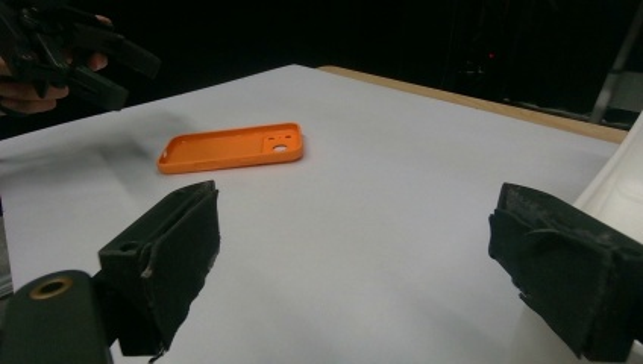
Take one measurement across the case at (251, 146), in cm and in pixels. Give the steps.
Real size ≈ 15.7 cm
Edges: (160, 156), (303, 141)
Size in pixels = √((303 − 160)² + (156 − 141)²) = 144 px
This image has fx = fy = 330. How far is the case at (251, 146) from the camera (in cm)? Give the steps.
Depth = focal length × real size ÷ size in pixels = 330 × 15.7 ÷ 144 = 36.0 cm
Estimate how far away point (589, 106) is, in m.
1.447
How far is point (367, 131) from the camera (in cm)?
40.4
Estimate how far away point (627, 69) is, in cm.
129.0
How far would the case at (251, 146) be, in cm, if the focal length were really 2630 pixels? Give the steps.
Depth = focal length × real size ÷ size in pixels = 2630 × 15.7 ÷ 144 = 286.7 cm
